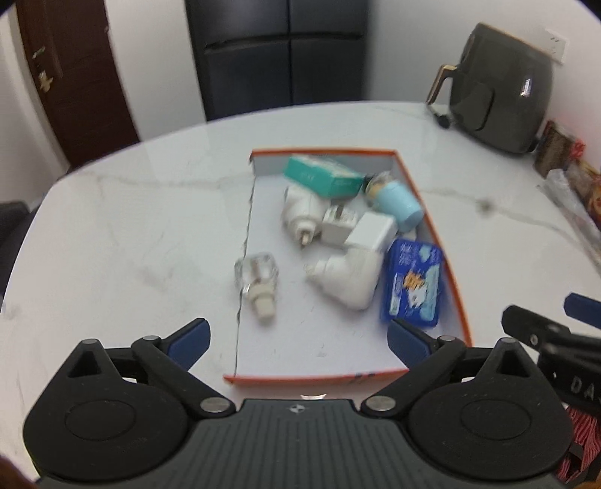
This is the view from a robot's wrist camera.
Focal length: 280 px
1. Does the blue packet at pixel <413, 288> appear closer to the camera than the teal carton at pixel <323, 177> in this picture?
yes
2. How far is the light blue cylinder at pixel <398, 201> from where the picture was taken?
30.1 cm
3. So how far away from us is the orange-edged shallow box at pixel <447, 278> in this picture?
26.4 cm
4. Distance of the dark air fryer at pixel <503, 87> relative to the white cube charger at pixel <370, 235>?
52.3 cm
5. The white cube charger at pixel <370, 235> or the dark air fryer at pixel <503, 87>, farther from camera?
the dark air fryer
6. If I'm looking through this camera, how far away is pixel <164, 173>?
45.6 cm
